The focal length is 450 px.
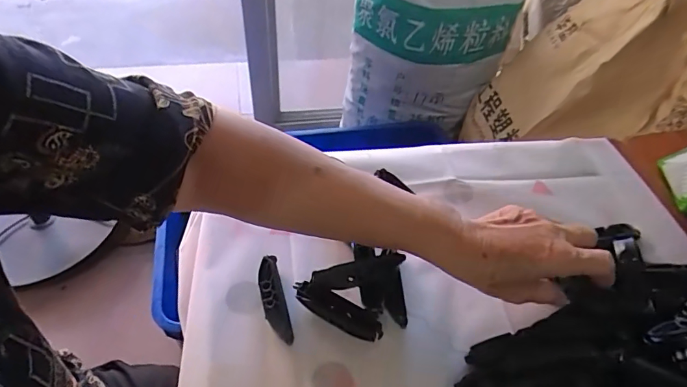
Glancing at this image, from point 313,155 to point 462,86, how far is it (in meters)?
0.69

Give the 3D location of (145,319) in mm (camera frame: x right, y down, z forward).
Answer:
(-468, 298, 1061)

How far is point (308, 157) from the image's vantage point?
330 millimetres

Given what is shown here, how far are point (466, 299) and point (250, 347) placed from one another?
190mm

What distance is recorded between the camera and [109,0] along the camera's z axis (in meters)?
1.93

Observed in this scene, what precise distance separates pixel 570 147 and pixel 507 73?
37.4cm

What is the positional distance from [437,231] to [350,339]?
11.6 cm

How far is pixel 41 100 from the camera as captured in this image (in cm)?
23.1

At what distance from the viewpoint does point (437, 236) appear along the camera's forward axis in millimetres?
344

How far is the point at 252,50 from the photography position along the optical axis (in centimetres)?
117.6

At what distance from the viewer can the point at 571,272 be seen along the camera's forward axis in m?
0.35

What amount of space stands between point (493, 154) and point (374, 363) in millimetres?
286

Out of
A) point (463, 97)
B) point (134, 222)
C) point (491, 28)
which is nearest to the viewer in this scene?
point (134, 222)

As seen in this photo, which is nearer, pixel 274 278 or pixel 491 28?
pixel 274 278

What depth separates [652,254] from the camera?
0.45 m

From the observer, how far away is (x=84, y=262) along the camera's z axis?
107.9 cm

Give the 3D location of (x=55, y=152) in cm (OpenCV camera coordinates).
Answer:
(-15.6, -2.2, 24.4)

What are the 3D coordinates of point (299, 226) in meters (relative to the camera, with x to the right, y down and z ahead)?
(-0.035, 0.026, 0.358)

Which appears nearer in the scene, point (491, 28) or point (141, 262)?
point (491, 28)

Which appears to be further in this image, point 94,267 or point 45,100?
point 94,267

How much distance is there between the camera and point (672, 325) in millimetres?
346

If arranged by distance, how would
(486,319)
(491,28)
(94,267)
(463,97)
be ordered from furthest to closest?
(94,267) → (463,97) → (491,28) → (486,319)

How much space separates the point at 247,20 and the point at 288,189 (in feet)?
2.96
